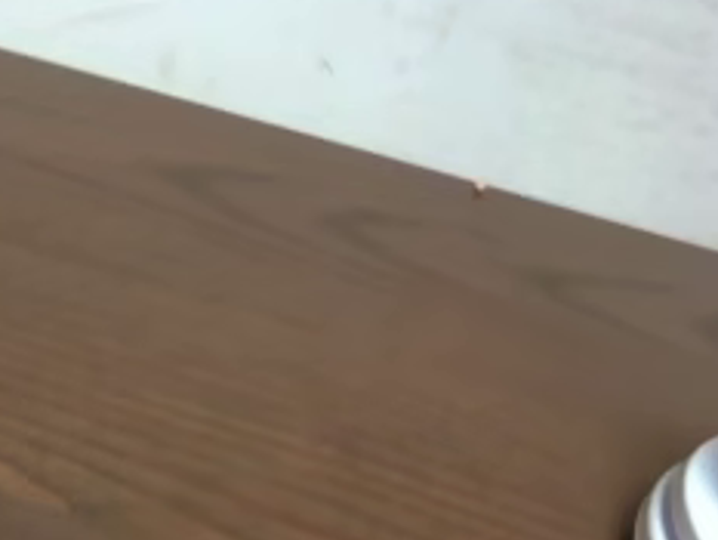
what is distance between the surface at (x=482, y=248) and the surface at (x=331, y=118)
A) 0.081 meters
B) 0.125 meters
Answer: B
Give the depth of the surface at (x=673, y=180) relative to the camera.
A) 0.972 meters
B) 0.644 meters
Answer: B
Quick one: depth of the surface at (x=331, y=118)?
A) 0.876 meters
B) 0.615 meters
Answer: B
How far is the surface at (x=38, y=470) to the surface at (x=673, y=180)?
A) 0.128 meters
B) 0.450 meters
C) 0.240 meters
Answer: B
